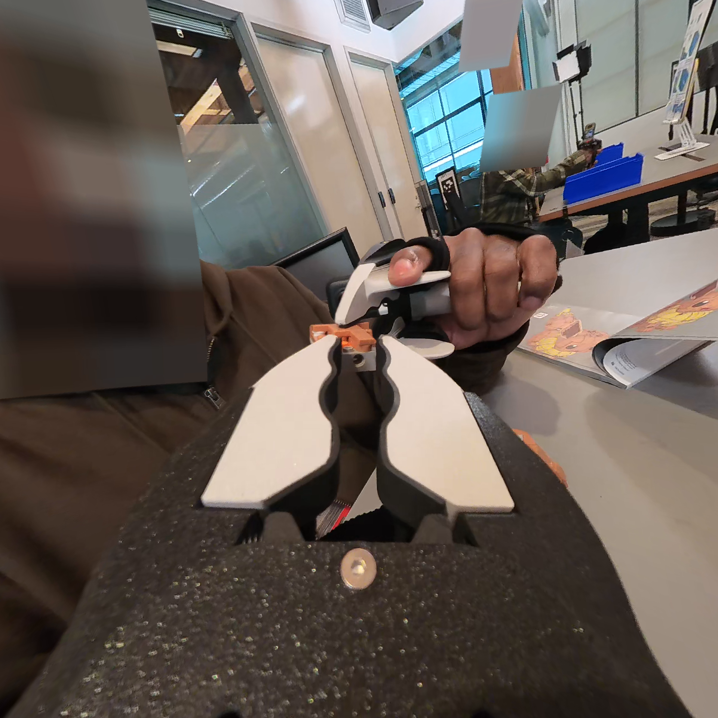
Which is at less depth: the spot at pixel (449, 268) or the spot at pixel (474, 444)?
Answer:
The spot at pixel (474, 444).
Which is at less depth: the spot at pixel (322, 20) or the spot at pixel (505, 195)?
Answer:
The spot at pixel (505, 195).
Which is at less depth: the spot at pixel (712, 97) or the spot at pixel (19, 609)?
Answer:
The spot at pixel (19, 609).
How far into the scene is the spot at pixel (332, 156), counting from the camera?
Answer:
~2.68 m.
